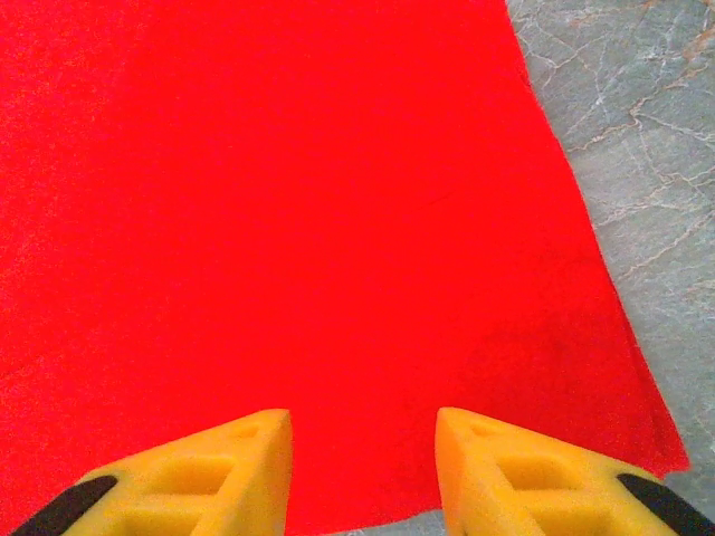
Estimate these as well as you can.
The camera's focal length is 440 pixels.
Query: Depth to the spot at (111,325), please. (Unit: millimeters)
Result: about 218 mm
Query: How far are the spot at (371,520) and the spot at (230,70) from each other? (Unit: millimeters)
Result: about 196 mm
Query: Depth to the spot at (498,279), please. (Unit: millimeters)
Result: about 149 mm
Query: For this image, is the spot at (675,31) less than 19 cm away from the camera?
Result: yes
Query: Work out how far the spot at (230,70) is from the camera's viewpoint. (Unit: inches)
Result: about 7.6 in
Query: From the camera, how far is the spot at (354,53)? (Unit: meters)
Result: about 0.169 m
